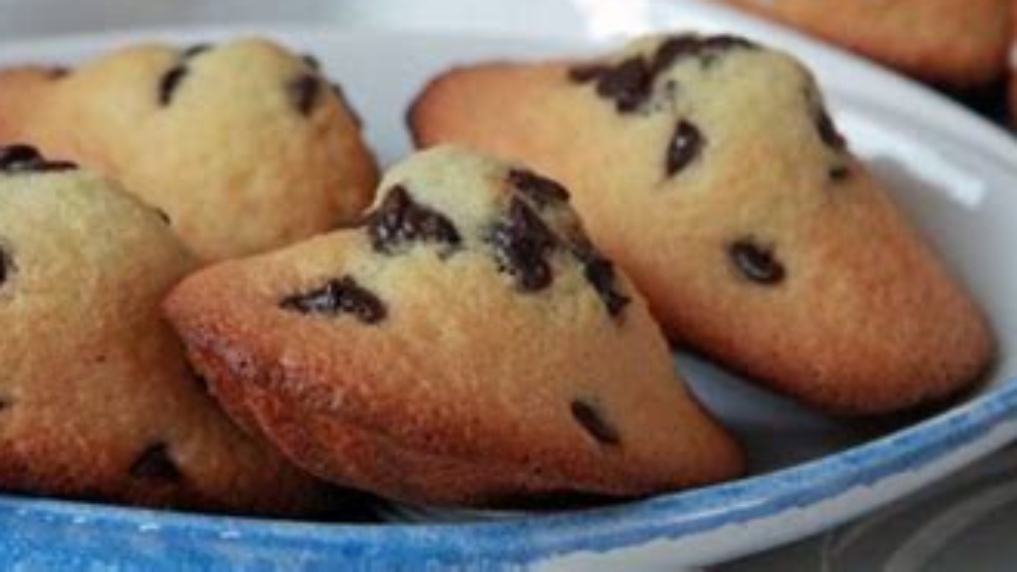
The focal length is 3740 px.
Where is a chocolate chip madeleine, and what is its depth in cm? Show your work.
Position in the image: (734, 214)
Edge pixels: (468, 66), (975, 375)
Apparent span = sqrt((975 - 468)^2 + (375 - 66)^2) = 594 px
Real span: about 6.9 cm
Depth = focal length * real span / apparent span = 3740 * 6.9 / 594 = 43.4 cm
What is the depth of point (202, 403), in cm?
39.5
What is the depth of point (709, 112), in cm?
43.7
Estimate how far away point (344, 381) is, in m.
0.377
